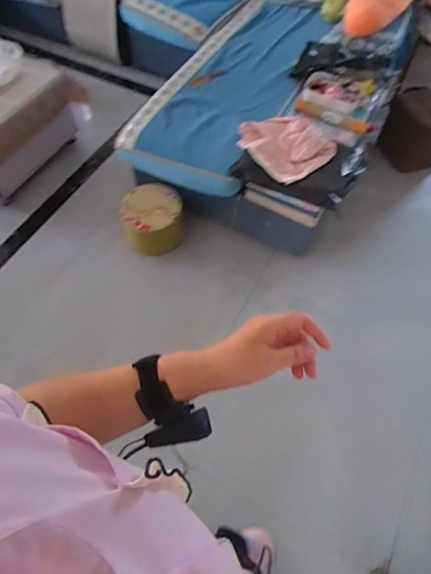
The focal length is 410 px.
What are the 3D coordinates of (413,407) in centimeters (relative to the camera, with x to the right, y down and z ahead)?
(82.1, 50.1, 169.4)

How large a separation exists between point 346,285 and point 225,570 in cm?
177.7

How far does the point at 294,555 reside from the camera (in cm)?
134.8

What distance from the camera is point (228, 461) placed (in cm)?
161.2

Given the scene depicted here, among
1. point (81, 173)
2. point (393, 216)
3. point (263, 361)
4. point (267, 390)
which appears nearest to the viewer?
point (263, 361)

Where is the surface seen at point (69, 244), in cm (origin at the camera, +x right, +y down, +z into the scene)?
(-69.9, -20.3, 195.6)

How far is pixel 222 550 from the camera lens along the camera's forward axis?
0.287 meters

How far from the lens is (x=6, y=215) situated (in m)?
2.122

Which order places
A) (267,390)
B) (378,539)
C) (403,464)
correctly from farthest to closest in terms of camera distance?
(267,390) → (403,464) → (378,539)

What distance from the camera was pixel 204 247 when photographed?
76.74 inches

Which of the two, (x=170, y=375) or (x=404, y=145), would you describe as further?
(x=404, y=145)

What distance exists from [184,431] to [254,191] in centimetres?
142.6

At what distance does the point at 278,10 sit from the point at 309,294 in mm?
1770

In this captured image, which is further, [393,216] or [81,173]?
[81,173]

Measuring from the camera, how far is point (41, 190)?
221.9 cm

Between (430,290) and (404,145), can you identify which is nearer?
(430,290)

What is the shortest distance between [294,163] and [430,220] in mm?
923

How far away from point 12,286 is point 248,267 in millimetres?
1071

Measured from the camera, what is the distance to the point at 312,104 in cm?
184.4

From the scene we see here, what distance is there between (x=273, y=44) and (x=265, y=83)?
1.104 ft

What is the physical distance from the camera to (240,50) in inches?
87.56

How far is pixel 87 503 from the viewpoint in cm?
25.7

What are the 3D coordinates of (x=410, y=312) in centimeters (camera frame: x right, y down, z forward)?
(90.7, 11.9, 190.3)
